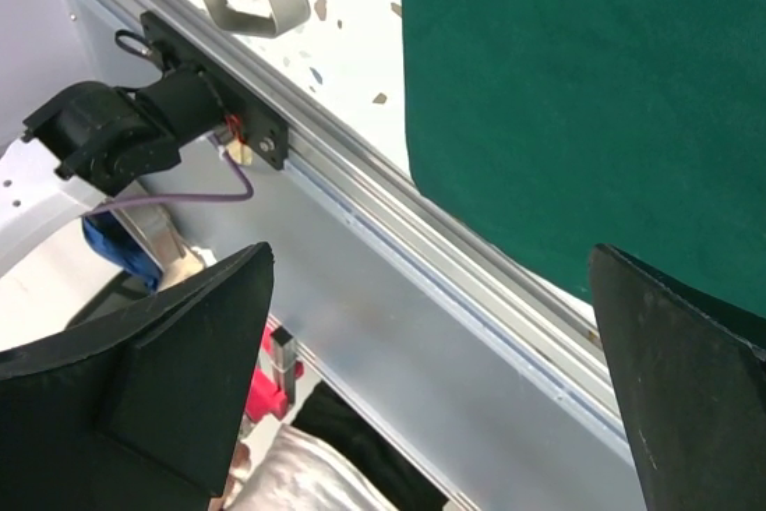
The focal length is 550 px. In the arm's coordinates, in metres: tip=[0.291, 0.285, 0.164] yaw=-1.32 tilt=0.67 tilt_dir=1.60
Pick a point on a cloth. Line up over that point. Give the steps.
Cloth: at (636, 18)
Going straight down, the gripper lands at: (644, 40)
Error right in the image ≈ -0.005 m
Error up in the image ≈ 0.009 m
Image right, in the arm's axes = (cos(yaw), sin(yaw)) = (cos(-1.32), sin(-1.32)) = (0.248, -0.969)
Image up, in the arm's axes = (-sin(yaw), cos(yaw)) = (0.969, 0.248)
Move = error right × image right + error up × image up = -0.005 × (0.248, -0.969) + 0.009 × (0.969, 0.248) = (0.007, 0.007) m
New position = tip + move = (0.291, 0.285) + (0.007, 0.007) = (0.298, 0.292) m
Length of the move = √(0.007² + 0.007²) = 0.010 m
Lined up already (within 0.02 m)? 0.010 < 0.02, so yes
